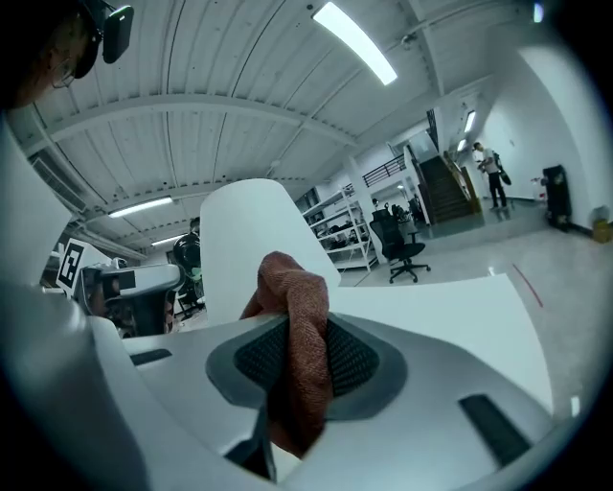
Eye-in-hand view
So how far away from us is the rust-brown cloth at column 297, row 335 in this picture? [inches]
about 3.3 inches
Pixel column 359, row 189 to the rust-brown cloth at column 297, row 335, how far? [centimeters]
about 351.1 centimeters
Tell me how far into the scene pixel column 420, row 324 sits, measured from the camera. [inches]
about 10.7 inches
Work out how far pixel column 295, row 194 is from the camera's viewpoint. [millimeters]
about 4805 millimeters
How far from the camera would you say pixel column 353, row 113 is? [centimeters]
about 201.3 centimeters
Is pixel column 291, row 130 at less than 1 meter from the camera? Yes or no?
no
